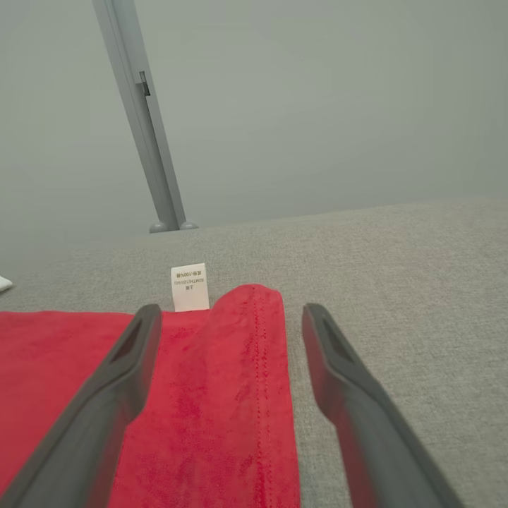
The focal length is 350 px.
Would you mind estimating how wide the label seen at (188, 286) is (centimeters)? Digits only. 2.5
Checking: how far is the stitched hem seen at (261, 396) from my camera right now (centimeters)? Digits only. 17.2
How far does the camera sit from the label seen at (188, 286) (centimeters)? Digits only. 23.8
